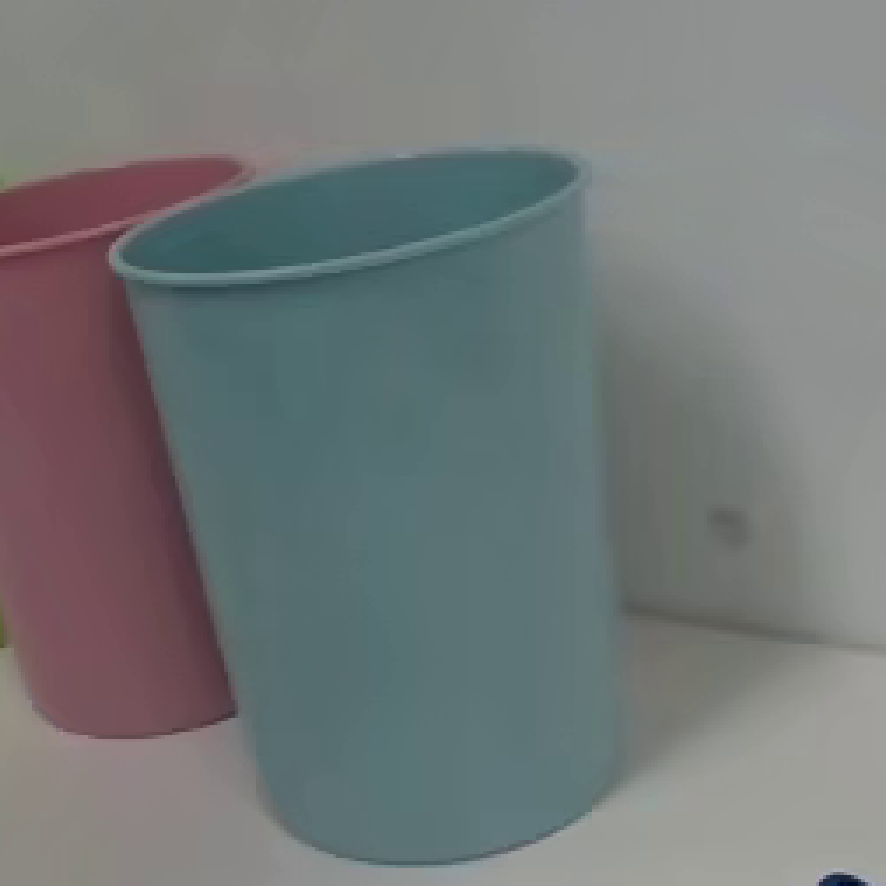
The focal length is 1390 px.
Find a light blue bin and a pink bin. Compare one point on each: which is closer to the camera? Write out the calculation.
Light blue bin: pixel (390, 443), depth: about 41.7 cm
Pink bin: pixel (33, 379), depth: about 52.8 cm
Comparison: 41.7 < 52.8
Closer to the camera: light blue bin
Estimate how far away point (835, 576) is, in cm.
56.0
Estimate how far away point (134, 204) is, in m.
0.660
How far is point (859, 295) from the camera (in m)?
0.505
